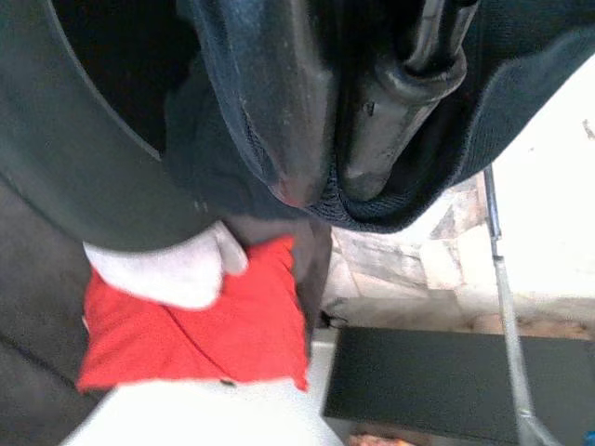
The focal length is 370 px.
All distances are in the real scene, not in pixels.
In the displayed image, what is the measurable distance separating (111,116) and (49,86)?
0.164ft

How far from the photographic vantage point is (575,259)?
3.533 ft

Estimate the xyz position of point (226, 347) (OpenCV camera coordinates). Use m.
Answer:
(-0.160, 0.263, 0.819)

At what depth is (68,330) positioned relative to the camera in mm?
885

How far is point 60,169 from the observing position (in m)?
0.332

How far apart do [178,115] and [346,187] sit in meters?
0.302

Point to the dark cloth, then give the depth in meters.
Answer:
[250, 102], 0.062 meters

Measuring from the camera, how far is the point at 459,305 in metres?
1.351

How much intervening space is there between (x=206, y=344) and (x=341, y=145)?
835mm

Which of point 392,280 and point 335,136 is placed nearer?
point 335,136

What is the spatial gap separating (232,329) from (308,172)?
2.565ft

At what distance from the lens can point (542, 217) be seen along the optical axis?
1.007m

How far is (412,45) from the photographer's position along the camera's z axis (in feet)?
0.184

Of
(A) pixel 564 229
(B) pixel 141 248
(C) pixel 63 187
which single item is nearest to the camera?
(C) pixel 63 187

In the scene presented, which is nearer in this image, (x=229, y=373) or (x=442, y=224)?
(x=229, y=373)

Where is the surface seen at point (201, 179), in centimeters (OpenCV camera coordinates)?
(-9.0, -4.6, 34.3)

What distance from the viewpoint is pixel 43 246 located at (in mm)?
787

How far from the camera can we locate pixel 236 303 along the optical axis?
0.789m
